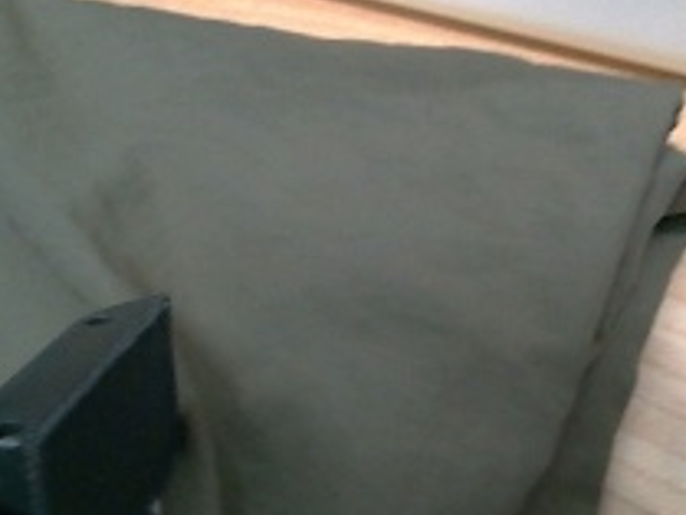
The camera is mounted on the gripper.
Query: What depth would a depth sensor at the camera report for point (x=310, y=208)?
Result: 0.143 m.
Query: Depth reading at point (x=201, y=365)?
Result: 0.117 m.
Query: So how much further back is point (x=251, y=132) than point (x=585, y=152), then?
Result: 0.028 m.
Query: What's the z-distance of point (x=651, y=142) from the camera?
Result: 0.125 m.
